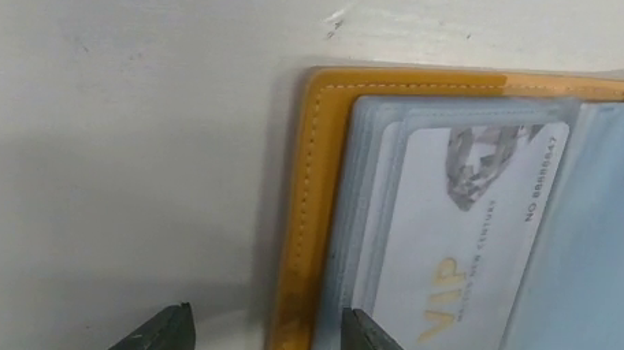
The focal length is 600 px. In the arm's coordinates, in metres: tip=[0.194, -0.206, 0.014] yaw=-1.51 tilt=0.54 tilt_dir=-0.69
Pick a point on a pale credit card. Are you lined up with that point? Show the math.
Pale credit card: at (476, 177)
Where the gripper would land: (253, 296)
Gap right in the picture ~ 0.056 m
Gap up in the picture ~ 0.031 m
Picture right, in the arm's axes = (cos(yaw), sin(yaw)) = (cos(-1.51), sin(-1.51)) = (0.061, -0.998)
Picture up, in the arm's axes = (-sin(yaw), cos(yaw)) = (0.998, 0.061)
Move = gap right * picture right + gap up * picture up = 0.056 * (0.061, -0.998) + 0.031 * (0.998, 0.061) = (0.034, -0.054) m
New position = tip + move = (0.194, -0.206) + (0.034, -0.054) = (0.228, -0.260) m
Distance to move = sqrt(0.034**2 + (-0.054)**2) = 0.064 m
Lined up (within 0.02 m)? 0.064 >= 0.02, so no
